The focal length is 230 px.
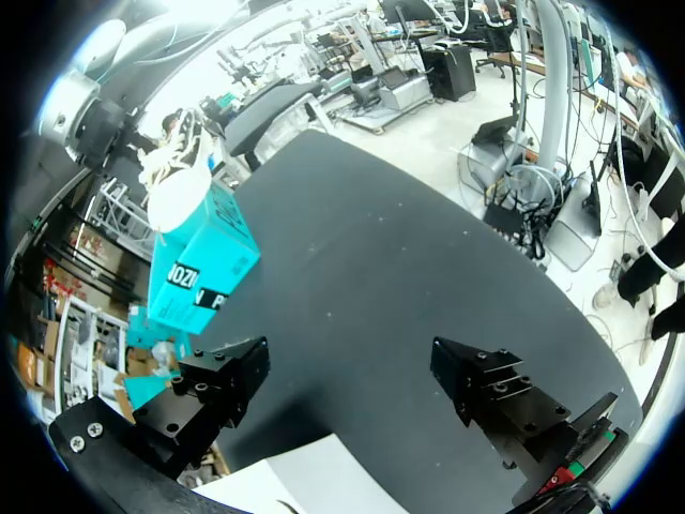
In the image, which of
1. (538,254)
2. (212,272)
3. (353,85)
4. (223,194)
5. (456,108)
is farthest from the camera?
(353,85)

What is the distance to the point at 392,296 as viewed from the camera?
0.318m

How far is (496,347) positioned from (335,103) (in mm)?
3162

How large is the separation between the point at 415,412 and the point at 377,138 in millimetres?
1903

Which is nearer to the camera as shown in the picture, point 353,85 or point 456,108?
point 456,108

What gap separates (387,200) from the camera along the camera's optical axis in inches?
15.60

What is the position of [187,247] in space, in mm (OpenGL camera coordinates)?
(-309, 30, -354)

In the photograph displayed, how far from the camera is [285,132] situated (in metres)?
2.533

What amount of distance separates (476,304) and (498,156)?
92.5cm

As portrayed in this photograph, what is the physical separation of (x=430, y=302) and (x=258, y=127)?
1.305m

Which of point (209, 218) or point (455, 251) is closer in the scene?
point (455, 251)

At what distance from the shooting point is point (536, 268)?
0.237m

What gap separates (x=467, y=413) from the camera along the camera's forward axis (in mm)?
62

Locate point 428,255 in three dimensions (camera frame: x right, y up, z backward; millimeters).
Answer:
(117, 12, -319)

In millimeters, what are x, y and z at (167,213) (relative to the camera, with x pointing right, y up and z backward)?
(-218, 60, -202)

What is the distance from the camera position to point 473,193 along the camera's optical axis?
1.011 meters

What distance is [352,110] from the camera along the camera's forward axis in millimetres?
1960

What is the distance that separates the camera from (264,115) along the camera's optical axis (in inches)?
45.53

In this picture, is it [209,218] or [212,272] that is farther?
[212,272]

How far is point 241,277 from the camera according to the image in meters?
0.472

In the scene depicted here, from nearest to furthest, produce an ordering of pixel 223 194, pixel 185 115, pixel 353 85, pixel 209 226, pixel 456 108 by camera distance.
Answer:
1. pixel 185 115
2. pixel 209 226
3. pixel 223 194
4. pixel 456 108
5. pixel 353 85

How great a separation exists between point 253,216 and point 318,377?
45.3 centimetres

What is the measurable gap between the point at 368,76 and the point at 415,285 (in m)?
2.505
